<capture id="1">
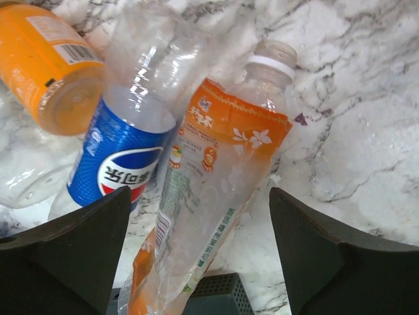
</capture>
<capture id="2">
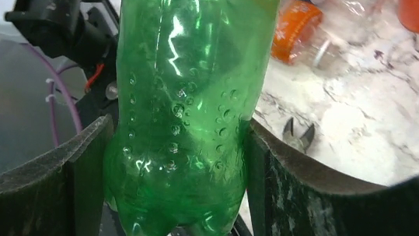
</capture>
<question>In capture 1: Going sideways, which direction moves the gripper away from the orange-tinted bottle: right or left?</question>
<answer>right</answer>
